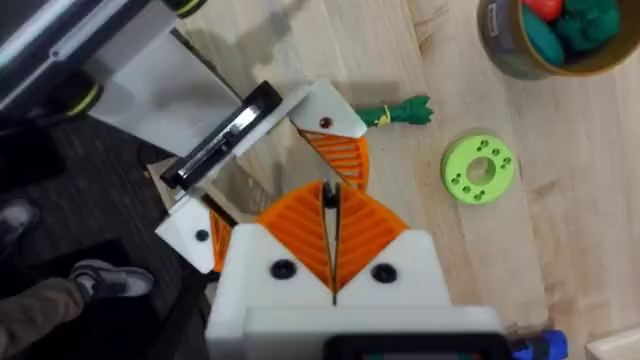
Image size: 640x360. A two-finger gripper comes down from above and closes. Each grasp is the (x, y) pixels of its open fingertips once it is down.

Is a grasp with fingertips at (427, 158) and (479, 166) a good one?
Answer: Yes

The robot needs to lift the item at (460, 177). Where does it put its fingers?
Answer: [[453, 204], [472, 170]]

